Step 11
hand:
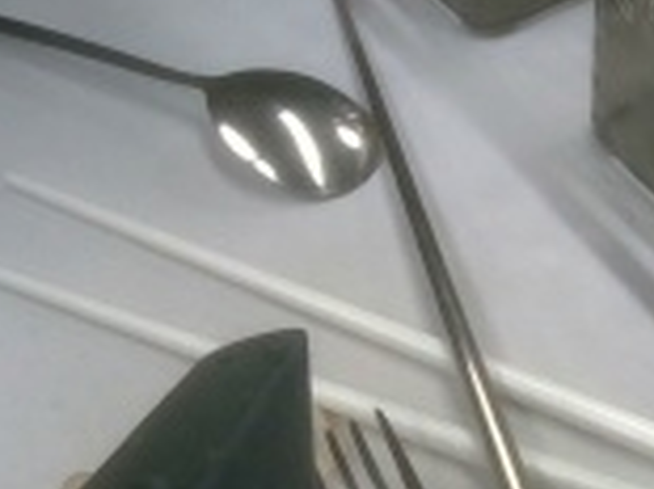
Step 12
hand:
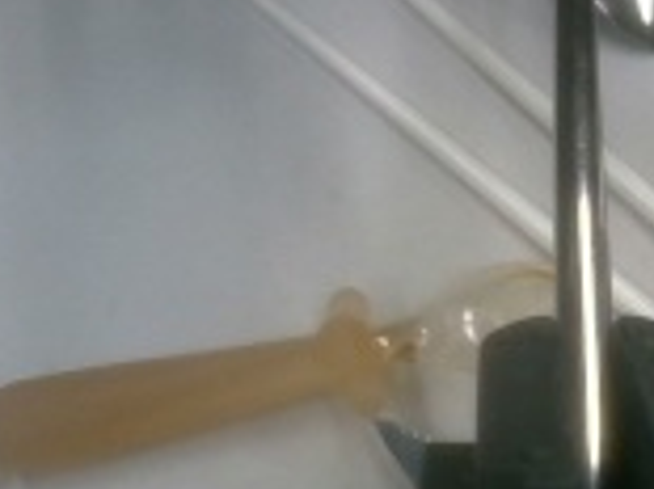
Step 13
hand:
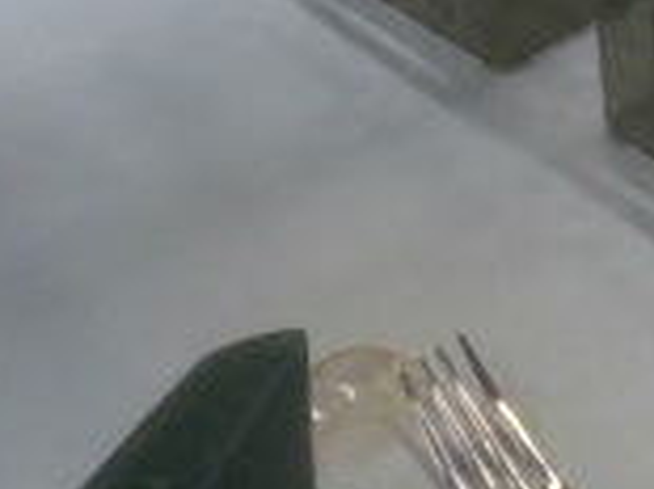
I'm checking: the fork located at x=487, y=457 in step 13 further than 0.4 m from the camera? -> No.
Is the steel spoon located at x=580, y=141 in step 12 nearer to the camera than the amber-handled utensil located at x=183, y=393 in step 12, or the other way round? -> The steel spoon.
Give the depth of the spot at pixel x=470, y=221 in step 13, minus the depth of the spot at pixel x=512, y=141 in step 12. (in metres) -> 0.069 m.
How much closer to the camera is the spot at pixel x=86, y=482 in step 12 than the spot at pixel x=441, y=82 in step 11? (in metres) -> 0.088 m.
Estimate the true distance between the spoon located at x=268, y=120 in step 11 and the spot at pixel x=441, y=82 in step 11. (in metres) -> About 0.054 m.
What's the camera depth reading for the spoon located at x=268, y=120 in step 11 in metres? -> About 0.268 m.
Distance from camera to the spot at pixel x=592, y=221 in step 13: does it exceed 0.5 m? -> No.
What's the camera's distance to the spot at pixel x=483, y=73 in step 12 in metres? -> About 0.225 m.
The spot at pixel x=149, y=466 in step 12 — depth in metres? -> About 0.193 m.
